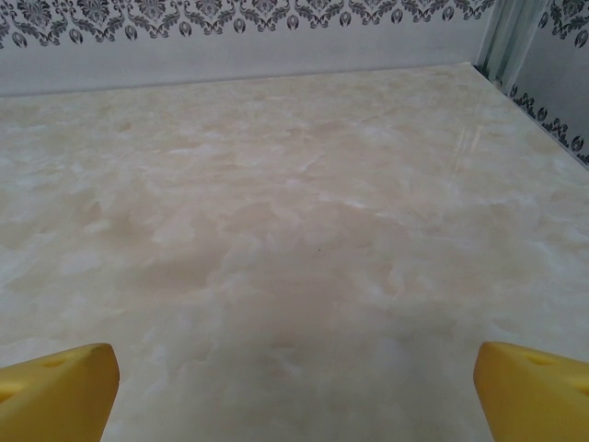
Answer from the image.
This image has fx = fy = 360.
| spatial distance the surface at (583, 129) to the surface at (343, 411) (cm) | 36 |
| the surface at (125, 75) → the surface at (493, 152) length (cm) | 40 |
| closest to lens, the surface at (125, 75) or the surface at (493, 152) | surface at (493, 152) |
| distance from camera to the surface at (31, 72) (cm) | 41 |
| the surface at (355, 203)/the surface at (343, 411) farther from lens | surface at (355, 203) |
| depth order the surface at (45, 351) vs the surface at (583, 129) - farther | surface at (583, 129) |
| the surface at (45, 351)–the surface at (31, 72) distance (cm) | 38 |
